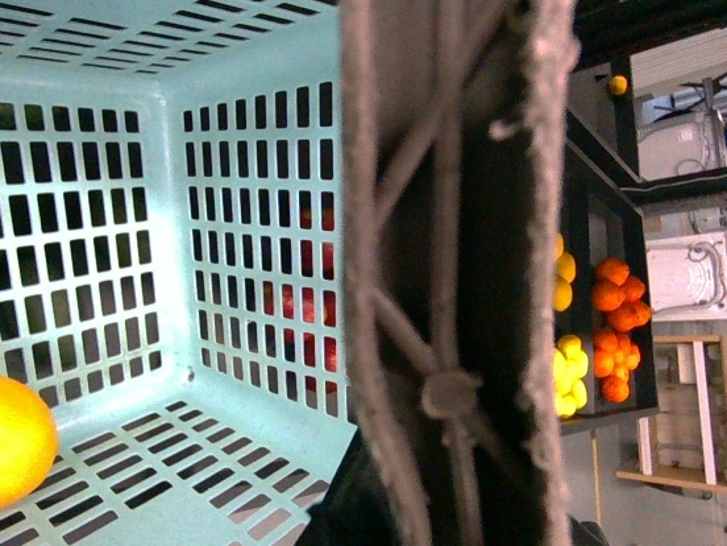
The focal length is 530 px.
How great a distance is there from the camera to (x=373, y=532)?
0.059m

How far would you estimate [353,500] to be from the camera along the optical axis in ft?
0.206

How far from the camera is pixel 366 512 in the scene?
61 mm

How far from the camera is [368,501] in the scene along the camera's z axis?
62 millimetres
